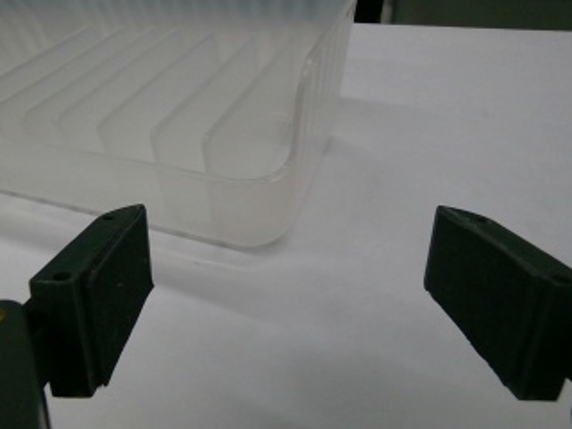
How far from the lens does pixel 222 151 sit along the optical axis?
17.6 centimetres

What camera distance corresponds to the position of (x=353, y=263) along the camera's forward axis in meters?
0.193

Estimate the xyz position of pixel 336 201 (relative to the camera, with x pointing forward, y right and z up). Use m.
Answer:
(0.224, 0.028, 0.008)

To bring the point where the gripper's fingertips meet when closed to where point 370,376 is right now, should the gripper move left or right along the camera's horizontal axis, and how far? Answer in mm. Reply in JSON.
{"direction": "right", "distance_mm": 33}

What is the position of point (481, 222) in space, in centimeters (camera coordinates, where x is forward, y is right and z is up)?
(9.2, 4.4, -0.2)

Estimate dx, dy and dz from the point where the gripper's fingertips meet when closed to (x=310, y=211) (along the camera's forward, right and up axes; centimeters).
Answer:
(10.6, 1.3, 0.8)

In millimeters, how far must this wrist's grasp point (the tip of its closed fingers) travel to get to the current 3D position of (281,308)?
72

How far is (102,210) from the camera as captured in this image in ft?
0.683

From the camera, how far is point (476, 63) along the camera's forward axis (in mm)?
344

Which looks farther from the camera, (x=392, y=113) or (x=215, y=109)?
(x=392, y=113)

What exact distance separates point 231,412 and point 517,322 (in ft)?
0.351

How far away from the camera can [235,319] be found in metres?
0.172

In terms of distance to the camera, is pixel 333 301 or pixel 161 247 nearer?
pixel 333 301

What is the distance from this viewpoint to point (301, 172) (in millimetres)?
182

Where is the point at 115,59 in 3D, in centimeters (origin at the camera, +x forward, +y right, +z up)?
(22.8, -10.4, 9.4)

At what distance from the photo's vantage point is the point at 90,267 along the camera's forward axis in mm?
68

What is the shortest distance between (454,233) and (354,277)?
9.6cm

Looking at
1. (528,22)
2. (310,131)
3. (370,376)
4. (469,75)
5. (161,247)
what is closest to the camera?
(370,376)

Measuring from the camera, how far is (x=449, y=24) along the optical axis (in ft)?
5.094

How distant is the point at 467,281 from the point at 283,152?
18.1 centimetres

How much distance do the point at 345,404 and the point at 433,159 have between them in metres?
0.162

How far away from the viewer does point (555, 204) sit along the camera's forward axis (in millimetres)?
220

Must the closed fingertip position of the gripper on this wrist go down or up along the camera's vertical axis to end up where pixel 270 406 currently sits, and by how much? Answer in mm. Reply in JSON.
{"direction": "down", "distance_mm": 66}

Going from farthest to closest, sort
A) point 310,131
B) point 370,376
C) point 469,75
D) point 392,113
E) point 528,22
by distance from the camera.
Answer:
point 528,22
point 469,75
point 392,113
point 310,131
point 370,376

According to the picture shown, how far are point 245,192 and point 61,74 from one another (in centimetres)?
15.0

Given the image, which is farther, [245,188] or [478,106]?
[478,106]

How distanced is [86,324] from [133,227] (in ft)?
0.084
